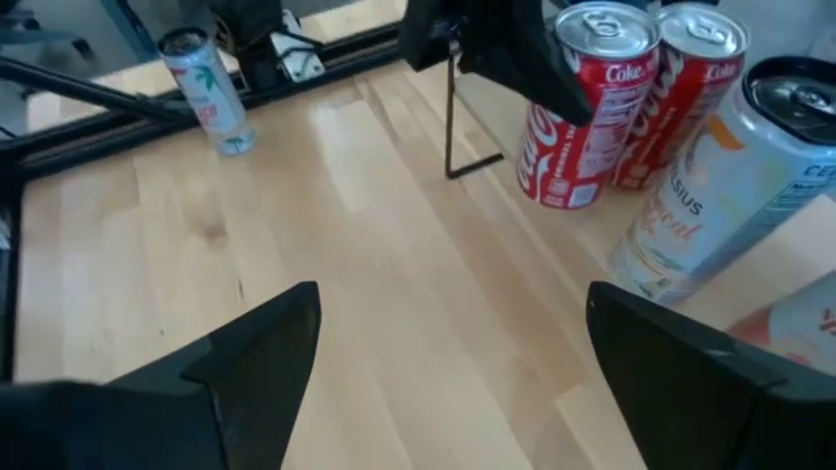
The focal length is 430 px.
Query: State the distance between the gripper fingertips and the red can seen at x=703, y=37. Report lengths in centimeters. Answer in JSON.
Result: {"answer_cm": 25.3}
